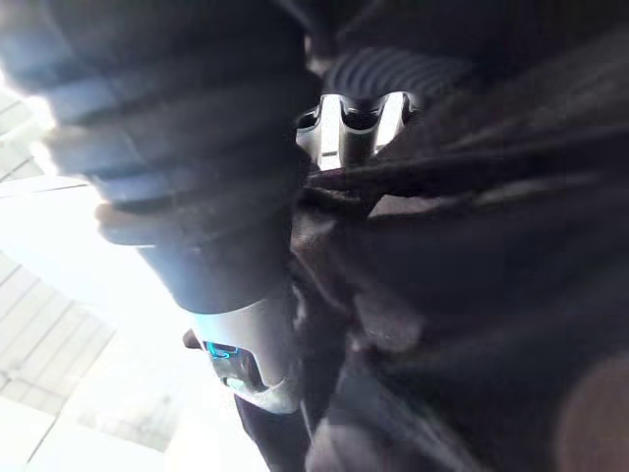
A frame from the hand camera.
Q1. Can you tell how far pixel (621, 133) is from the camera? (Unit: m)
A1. 0.061 meters

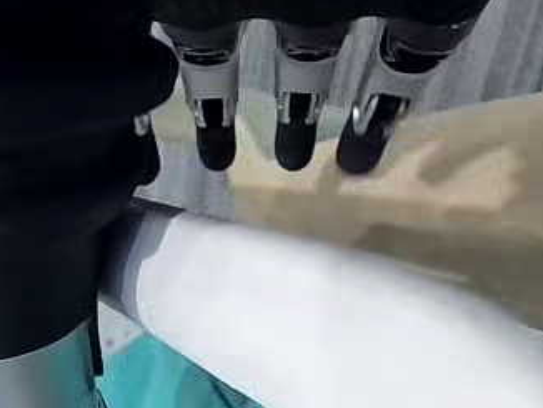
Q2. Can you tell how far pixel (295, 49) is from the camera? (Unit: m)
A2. 0.141 meters

